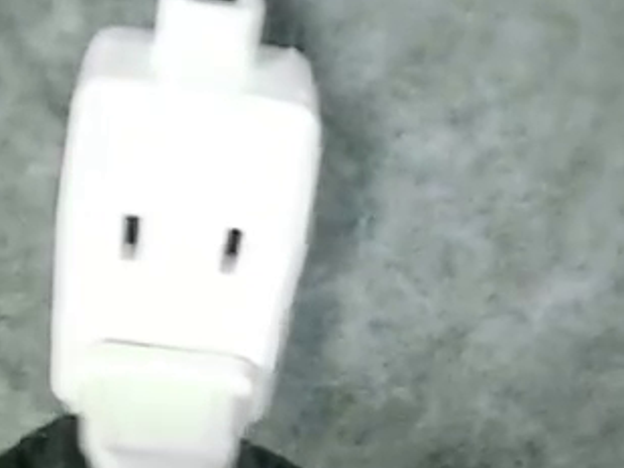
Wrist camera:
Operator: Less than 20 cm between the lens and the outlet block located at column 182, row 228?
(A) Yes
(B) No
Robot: A
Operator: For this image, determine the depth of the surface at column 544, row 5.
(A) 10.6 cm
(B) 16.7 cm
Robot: A
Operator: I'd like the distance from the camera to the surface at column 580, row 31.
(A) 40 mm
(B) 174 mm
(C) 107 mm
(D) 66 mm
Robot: C
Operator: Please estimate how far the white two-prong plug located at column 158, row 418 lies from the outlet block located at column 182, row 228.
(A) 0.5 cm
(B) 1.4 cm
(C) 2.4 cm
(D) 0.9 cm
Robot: C
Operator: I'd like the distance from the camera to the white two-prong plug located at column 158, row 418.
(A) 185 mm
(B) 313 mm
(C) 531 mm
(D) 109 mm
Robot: D
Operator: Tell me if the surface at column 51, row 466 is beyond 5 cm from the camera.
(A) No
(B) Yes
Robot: B
